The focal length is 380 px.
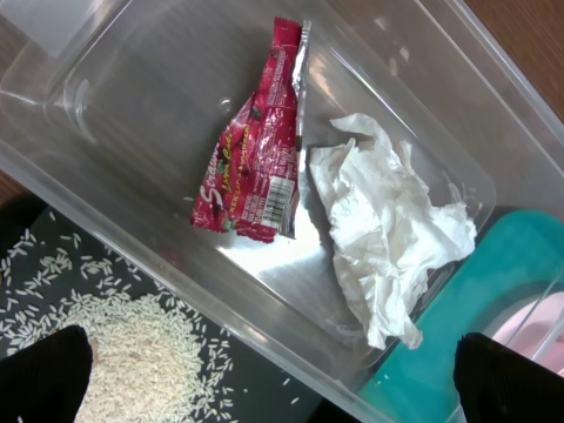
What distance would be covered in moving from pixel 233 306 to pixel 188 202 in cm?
8.2

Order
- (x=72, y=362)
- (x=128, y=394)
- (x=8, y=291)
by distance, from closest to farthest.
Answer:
1. (x=72, y=362)
2. (x=8, y=291)
3. (x=128, y=394)

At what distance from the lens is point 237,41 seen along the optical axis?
0.256 m

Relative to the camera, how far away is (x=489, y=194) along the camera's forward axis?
31.0cm

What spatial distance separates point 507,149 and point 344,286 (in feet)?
0.452

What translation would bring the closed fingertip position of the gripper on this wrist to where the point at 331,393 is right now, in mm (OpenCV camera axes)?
(29, 62, 107)

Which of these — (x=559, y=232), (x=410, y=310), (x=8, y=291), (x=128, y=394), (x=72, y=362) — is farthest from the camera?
(x=559, y=232)

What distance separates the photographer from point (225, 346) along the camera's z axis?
0.280 metres

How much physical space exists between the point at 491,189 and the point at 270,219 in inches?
7.28

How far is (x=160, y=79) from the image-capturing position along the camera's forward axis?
0.247 m

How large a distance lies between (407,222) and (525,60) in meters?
0.192

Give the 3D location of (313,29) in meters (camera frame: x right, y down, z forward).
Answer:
(0.021, -0.126, 0.265)

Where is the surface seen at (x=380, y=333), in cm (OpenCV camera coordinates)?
(7.0, 8.7, 27.3)

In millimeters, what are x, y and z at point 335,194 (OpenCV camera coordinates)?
(35, -11, 250)

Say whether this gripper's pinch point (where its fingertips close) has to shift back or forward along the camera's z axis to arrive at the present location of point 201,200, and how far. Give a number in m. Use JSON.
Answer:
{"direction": "forward", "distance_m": 0.138}

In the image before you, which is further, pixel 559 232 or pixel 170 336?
pixel 559 232

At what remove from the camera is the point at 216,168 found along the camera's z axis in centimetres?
23.5

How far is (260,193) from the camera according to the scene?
0.249 meters

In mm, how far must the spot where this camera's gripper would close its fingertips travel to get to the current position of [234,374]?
211

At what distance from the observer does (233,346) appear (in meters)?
0.282

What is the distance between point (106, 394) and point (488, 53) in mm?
314

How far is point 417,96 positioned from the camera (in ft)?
0.884

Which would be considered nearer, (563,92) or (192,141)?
(192,141)

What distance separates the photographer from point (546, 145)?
21.3 cm

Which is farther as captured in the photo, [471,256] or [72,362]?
[471,256]

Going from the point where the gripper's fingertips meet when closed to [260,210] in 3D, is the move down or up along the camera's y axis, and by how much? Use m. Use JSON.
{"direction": "up", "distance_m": 0.034}

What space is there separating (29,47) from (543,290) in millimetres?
427
